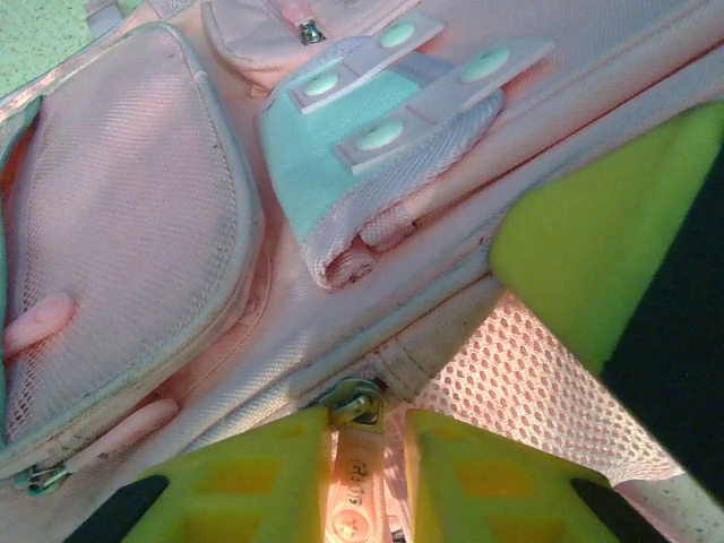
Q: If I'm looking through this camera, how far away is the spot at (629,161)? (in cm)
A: 6.1 cm
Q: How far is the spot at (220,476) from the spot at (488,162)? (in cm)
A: 8.5 cm
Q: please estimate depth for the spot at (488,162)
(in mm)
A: 103 mm
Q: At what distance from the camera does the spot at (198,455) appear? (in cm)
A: 7.0 cm
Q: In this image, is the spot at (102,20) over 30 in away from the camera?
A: no
